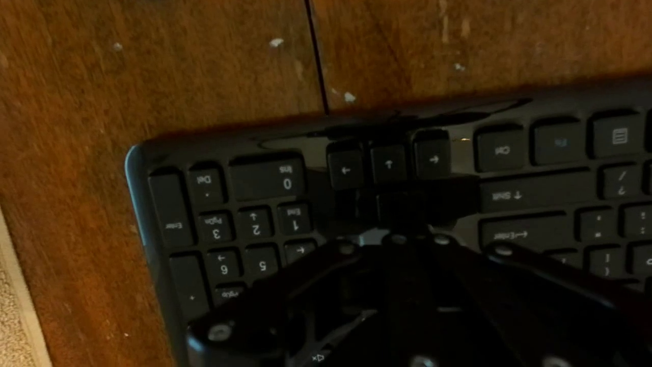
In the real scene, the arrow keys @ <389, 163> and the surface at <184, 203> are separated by 3.8 inches, point to point.
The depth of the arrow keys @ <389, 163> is 6.4 inches.
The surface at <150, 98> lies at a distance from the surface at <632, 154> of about 8.5 inches.
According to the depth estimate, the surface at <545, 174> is 6.5 inches from the camera.
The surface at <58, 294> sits 8.5 inches from the camera.
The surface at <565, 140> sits 6.3 inches from the camera.
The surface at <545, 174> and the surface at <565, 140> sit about 0.6 inches from each other.
